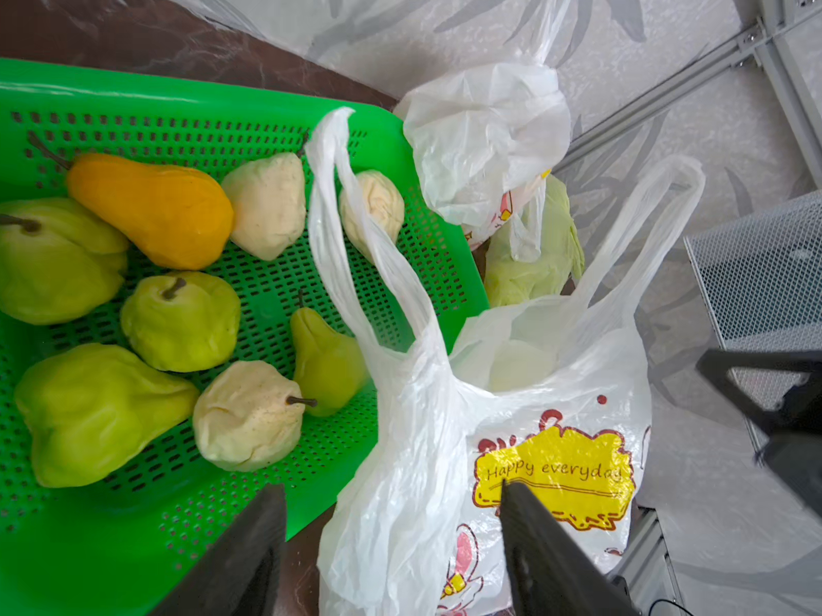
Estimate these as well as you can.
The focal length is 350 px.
Quick one: depth of the green basket near (10, 546) in cm? Tell me briefly. The depth of the green basket near (10, 546) is 14.4 centimetres.
quick check: the green basket near (10, 546) left or right of the tool tip
Tell me briefly. Relative to my fingers, the green basket near (10, 546) is on my left.
